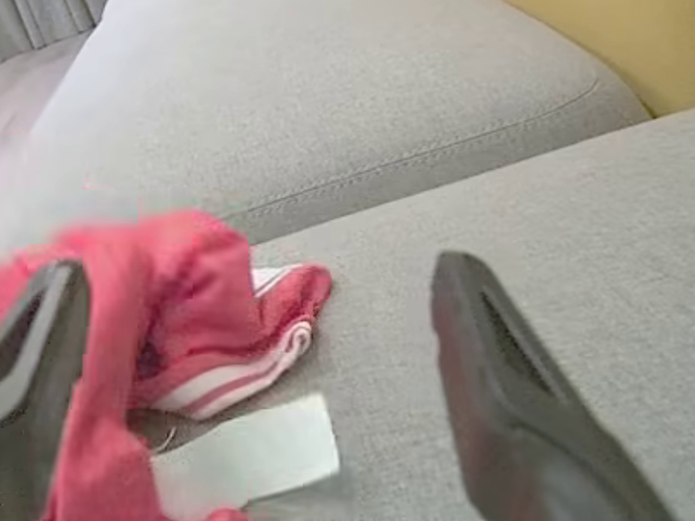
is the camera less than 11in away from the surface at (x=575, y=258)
No

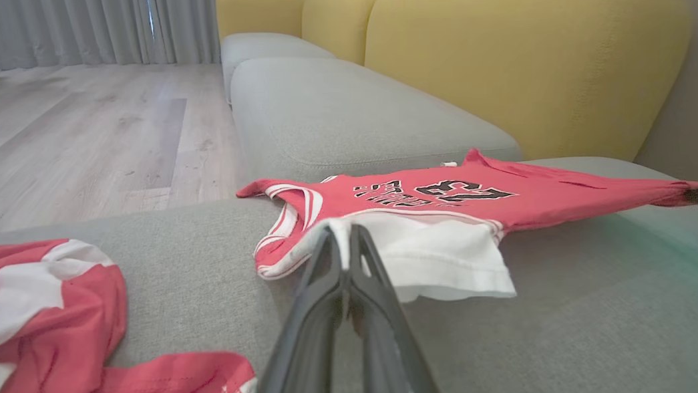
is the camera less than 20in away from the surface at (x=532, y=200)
Yes

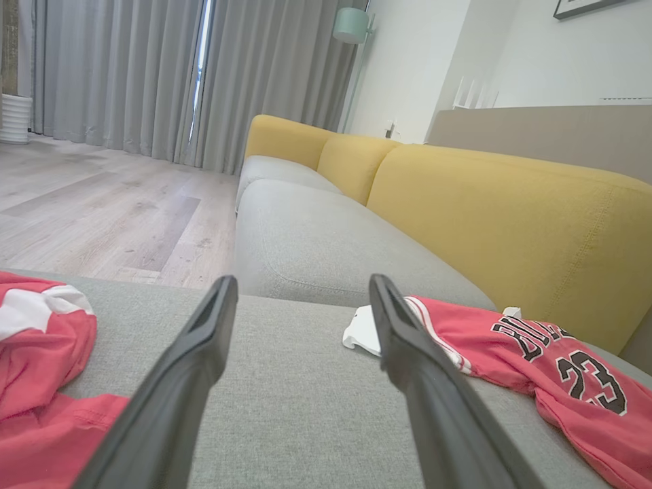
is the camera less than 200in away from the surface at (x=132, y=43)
Yes

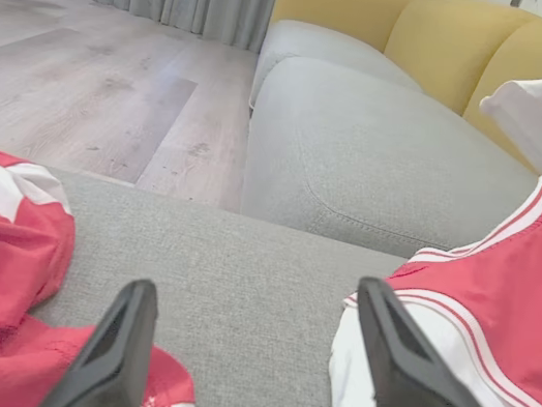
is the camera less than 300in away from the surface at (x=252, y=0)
Yes

